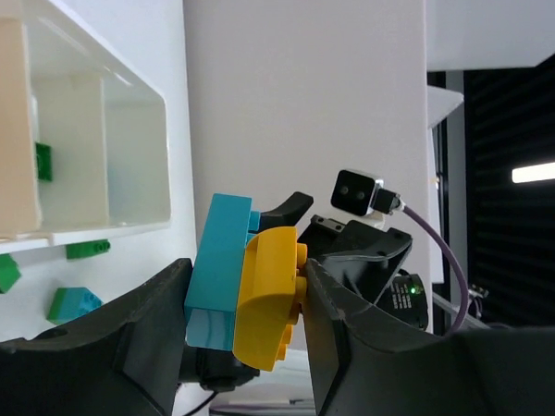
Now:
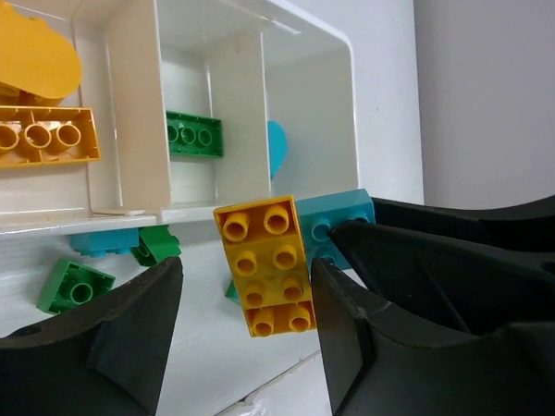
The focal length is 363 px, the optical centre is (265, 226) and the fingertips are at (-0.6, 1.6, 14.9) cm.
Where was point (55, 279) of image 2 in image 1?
out of view
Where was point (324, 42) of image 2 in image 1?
[146, 95]
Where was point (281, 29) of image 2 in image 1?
[119, 79]
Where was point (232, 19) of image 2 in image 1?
[74, 59]
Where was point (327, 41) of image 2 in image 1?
[150, 95]
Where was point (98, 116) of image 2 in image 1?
out of view
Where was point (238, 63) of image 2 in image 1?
[74, 98]
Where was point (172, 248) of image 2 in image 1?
[13, 272]
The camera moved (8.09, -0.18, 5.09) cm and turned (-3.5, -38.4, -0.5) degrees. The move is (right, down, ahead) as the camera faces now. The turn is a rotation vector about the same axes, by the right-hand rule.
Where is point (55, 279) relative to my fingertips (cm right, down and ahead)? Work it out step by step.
Match in image 1: out of view, so can't triangulate
Depth ≈ 21.2 cm
Right of the camera ≈ -12.4 cm
Down from the camera ≈ 3.2 cm
Offset = (right, down, depth) - fingertips = (-12.4, 3.2, 21.2) - (-0.6, 1.6, 14.9) = (-11.8, 1.6, 6.3) cm
Would the fingertips close on that exact spot? no
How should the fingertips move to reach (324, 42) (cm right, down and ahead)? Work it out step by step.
Match in image 1: (146, 95)
Lens distortion: small
Without the rotation = (146, 95) rotated by (3.5, 38.4, 0.5) degrees = (401, 67)
Shift in x = 401 - 324 = 77 px
Pixels from centre = 401 - 265 = 136 px
Depth = (focal length × move right - pixels from centre × move ahead) / shift = (363 × 8.09 - 136 × 5.09) / 77 = (2936.67 - 692.24) / 77 = 2244.43 / 77 = 29.1 cm
Right of the camera = (x - centre x) × depth / focal length = (324 - 265) × 29.1 / 363 = 4.7 cm
Down from the camera = (y - centre y) × depth / focal length = (42 - 226) × 29.1 / 363 = -14.8 cm
Offset = (right, down, depth) - fingertips = (4.7, -14.8, 29.1) - (-0.6, 1.6, 14.9) = (5.3, -16.4, 14.2) cm
Would the fingertips close on that exact spot? no
